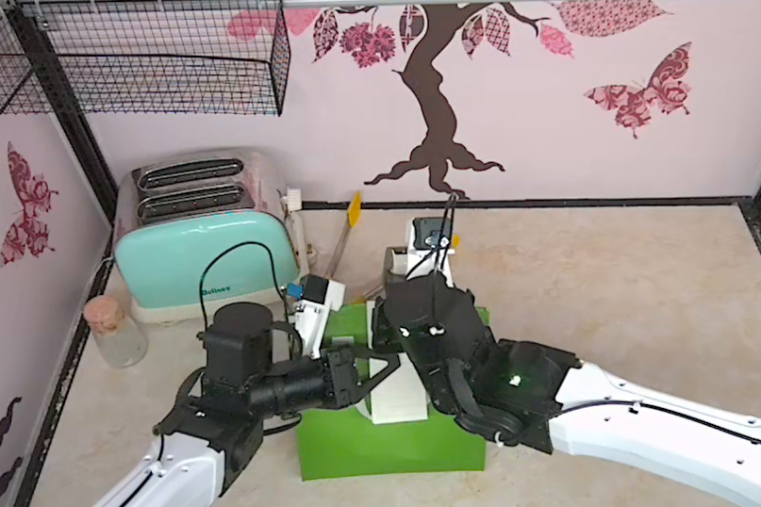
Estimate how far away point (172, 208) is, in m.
0.997
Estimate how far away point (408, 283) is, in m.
0.584
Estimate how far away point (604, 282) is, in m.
1.128
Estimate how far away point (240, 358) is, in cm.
63.6
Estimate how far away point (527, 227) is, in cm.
121.4
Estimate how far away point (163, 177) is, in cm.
102.8
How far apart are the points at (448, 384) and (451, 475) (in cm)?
40.7
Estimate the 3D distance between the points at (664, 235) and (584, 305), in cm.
22.6
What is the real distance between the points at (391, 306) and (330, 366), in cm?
17.1
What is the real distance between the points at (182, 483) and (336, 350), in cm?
21.2
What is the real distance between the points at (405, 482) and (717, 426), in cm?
51.5
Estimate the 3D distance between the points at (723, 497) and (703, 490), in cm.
1.7
